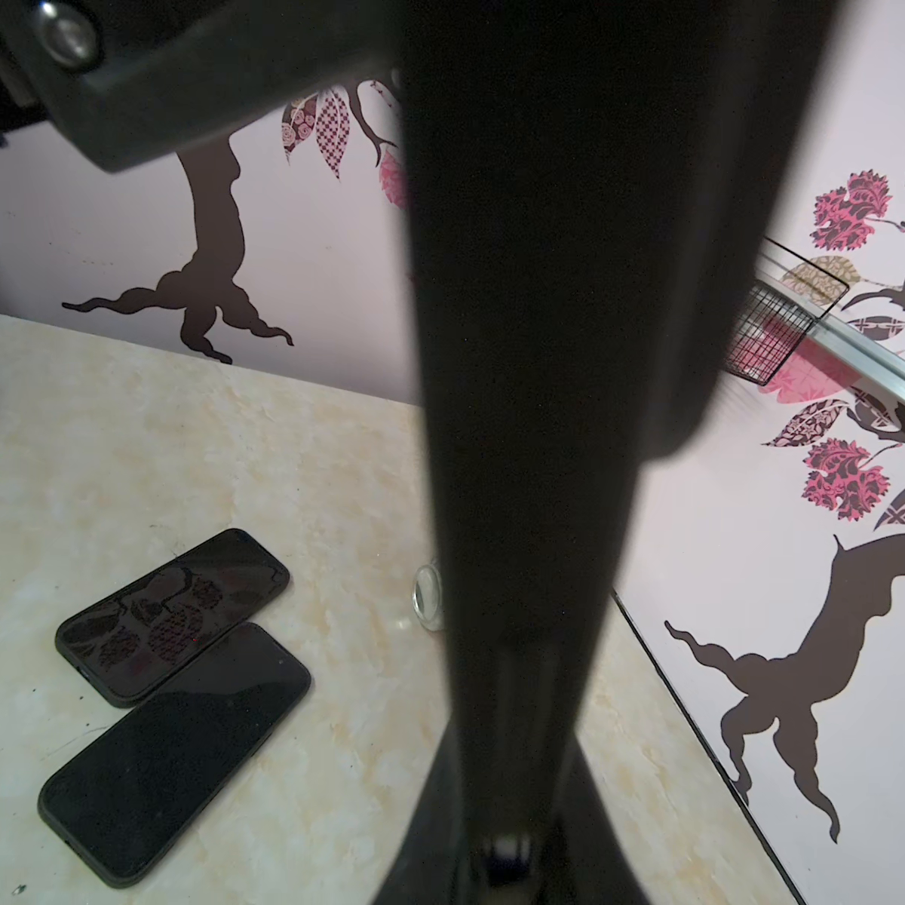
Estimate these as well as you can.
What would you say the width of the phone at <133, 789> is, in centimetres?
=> Approximately 7.2 centimetres.
